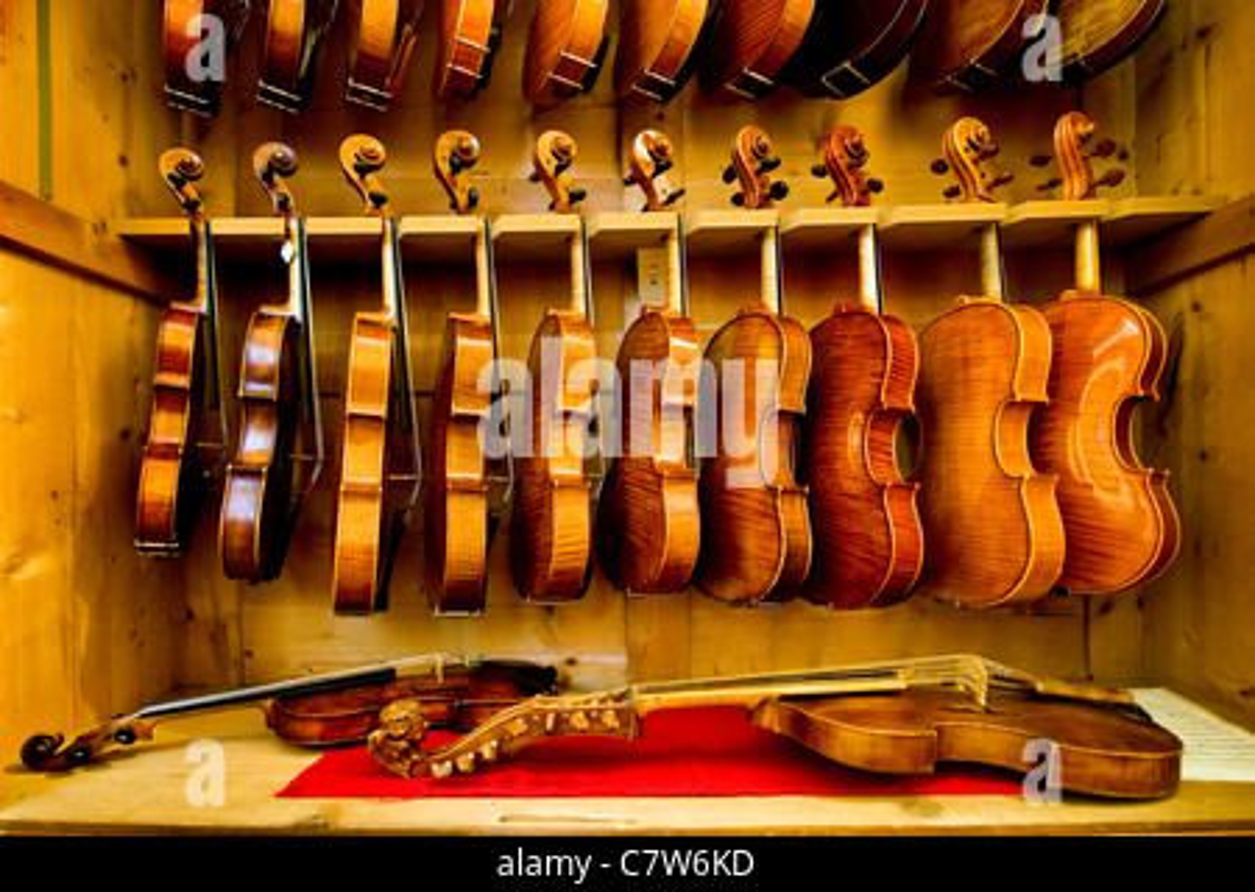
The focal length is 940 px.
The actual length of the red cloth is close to 31.2 inches.
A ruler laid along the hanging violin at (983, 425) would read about 21.4 inches.
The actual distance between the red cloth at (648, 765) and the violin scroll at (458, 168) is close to 28.3 inches.
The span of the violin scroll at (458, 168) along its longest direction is 3.8 inches.
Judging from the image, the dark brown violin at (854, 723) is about 31.9 inches long.
